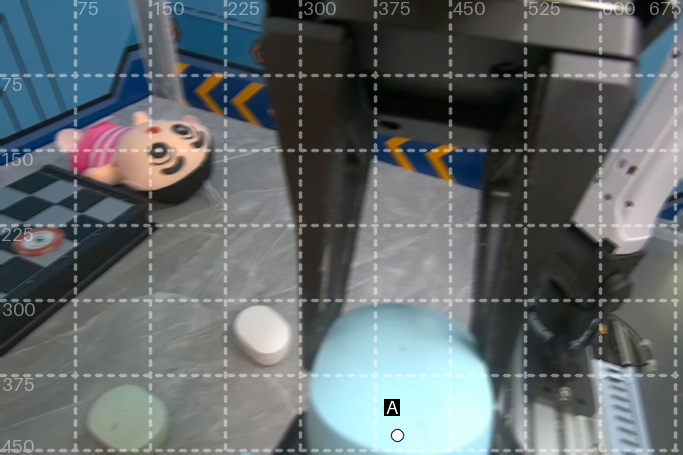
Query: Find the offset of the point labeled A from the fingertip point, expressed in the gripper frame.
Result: 1 mm right, 21 mm up, 15 mm back
